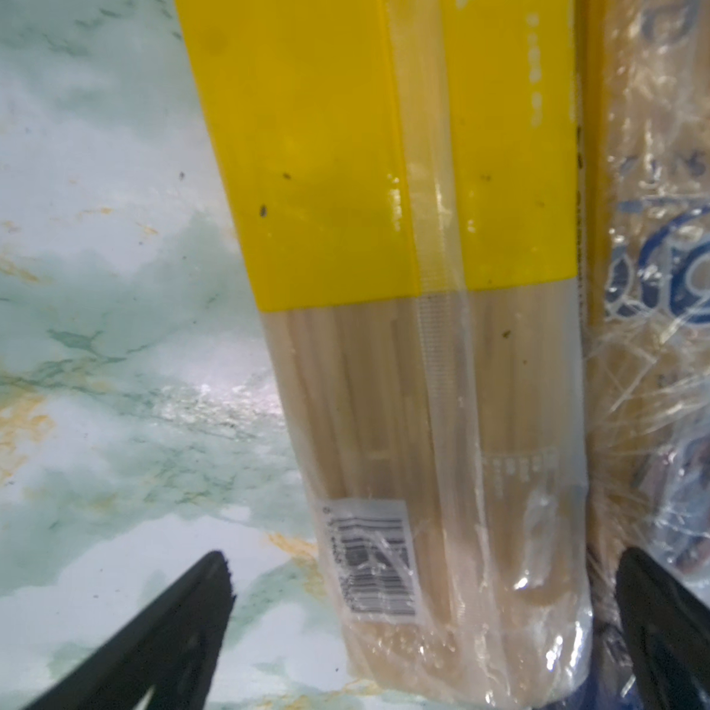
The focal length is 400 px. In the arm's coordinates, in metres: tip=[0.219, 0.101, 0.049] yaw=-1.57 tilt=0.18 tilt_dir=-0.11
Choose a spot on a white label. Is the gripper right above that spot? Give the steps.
White label: pixel (368, 526)
Spot straight below the gripper: (413, 565)
Offset right in the picture ≈ -0.011 m
Offset up in the picture ≈ 0.009 m
Picture right, in the arm's axes = (cos(yaw), sin(yaw)) = (cos(-1.57), sin(-1.57)) = (0.001, -1.000)
Picture up, in the arm's axes = (-sin(yaw), cos(yaw)) = (1.000, 0.001)
Move = offset right * picture right + offset up * picture up = -0.011 * (0.001, -1.000) + 0.009 * (1.000, 0.001) = (0.009, 0.011) m
New position = tip + move = (0.219, 0.101) + (0.009, 0.011) = (0.228, 0.112) m
Distance to move = sqrt(0.009^2 + 0.011^2) = 0.014 m
Lined up (within 0.02 m)? 0.014 < 0.02, so yes
